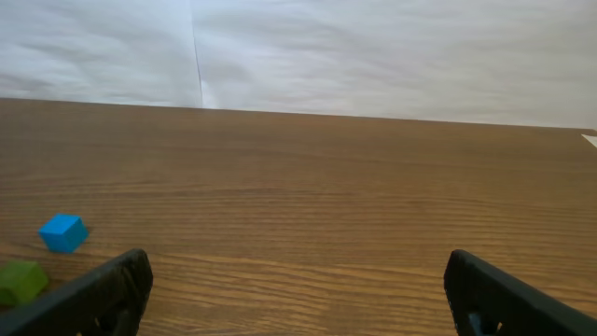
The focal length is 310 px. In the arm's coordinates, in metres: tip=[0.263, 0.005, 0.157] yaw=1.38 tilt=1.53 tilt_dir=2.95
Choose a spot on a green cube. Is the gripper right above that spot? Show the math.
Green cube: at (19, 279)
Going straight down, the gripper lands: below the picture
Offset right in the picture ~ -0.228 m
Offset up in the picture ~ 0.096 m
Picture right, in the arm's axes = (cos(yaw), sin(yaw)) = (cos(1.38), sin(1.38)) = (0.190, 0.982)
Picture up, in the arm's axes = (-sin(yaw), cos(yaw)) = (-0.982, 0.190)
Move = offset right * picture right + offset up * picture up = -0.228 * (0.190, 0.982) + 0.096 * (-0.982, 0.190) = (-0.138, -0.206) m
New position = tip + move = (0.263, 0.005) + (-0.138, -0.206) = (0.125, -0.201) m
Length of the move = sqrt((-0.138)**2 + (-0.206)**2) = 0.248 m
Lined up (within 0.02 m)? 0.248 >= 0.02, so no
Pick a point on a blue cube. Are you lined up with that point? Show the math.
Blue cube: at (63, 232)
Going straight down, the gripper lands: below the picture
Offset right in the picture ~ -0.233 m
Offset up in the picture ~ 0.155 m
Picture right, in the arm's axes = (cos(yaw), sin(yaw)) = (cos(1.38), sin(1.38)) = (0.190, 0.982)
Picture up, in the arm's axes = (-sin(yaw), cos(yaw)) = (-0.982, 0.190)
Move = offset right * picture right + offset up * picture up = -0.233 * (0.190, 0.982) + 0.155 * (-0.982, 0.190) = (-0.196, -0.199) m
New position = tip + move = (0.263, 0.005) + (-0.196, -0.199) = (0.067, -0.194) m
Length of the move = sqrt((-0.196)**2 + (-0.199)**2) = 0.279 m
Lined up (within 0.02 m)? 0.279 >= 0.02, so no
